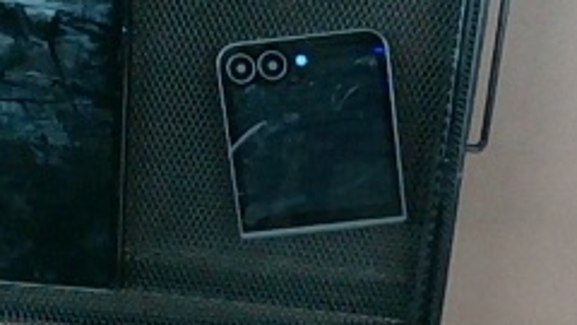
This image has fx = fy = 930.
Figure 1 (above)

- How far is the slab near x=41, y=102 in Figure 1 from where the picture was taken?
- about 39.6 centimeters
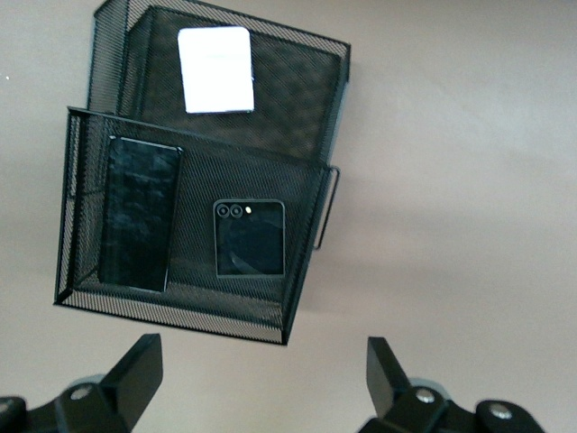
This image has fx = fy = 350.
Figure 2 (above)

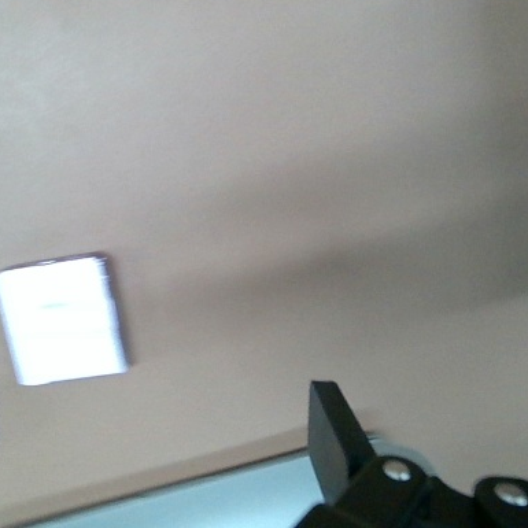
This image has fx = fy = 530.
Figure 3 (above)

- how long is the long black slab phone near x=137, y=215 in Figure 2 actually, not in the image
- about 15.4 centimeters
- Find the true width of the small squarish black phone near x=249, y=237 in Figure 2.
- about 7.1 centimeters
